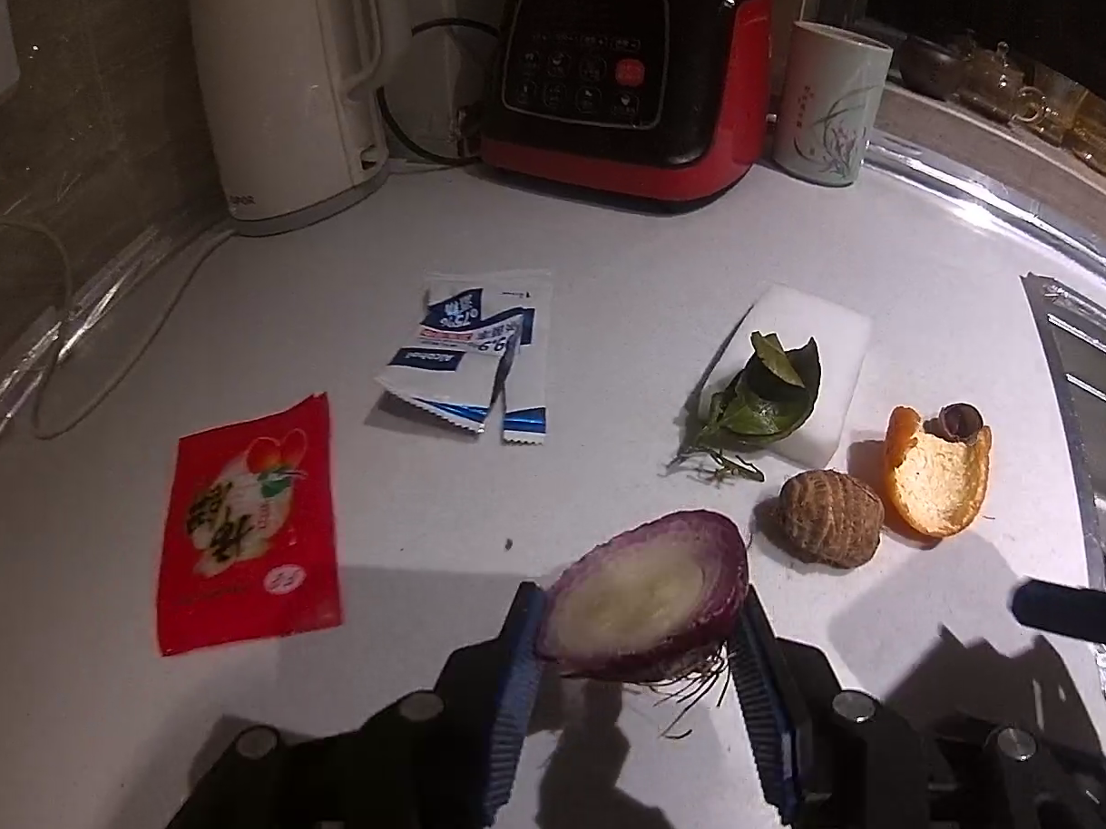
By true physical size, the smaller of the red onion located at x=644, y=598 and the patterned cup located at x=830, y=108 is the red onion.
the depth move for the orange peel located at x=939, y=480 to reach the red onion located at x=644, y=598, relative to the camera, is closer
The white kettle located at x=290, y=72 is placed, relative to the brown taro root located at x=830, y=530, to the left in this shot.
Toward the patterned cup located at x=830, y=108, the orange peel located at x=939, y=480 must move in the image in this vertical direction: up.
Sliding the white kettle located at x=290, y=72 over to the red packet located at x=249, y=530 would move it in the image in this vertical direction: down.
